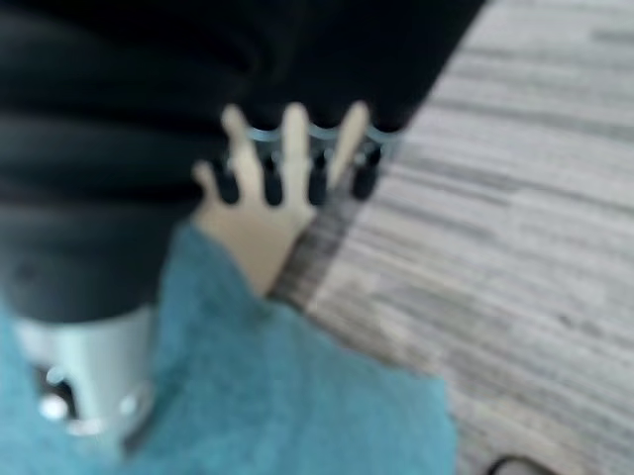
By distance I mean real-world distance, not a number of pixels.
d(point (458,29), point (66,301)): 10 centimetres
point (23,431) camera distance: 9 centimetres
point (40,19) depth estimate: 4 centimetres
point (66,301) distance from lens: 6 centimetres
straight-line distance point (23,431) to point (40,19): 11 centimetres
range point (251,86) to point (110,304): 6 centimetres
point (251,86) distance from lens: 7 centimetres
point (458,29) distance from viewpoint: 6 centimetres
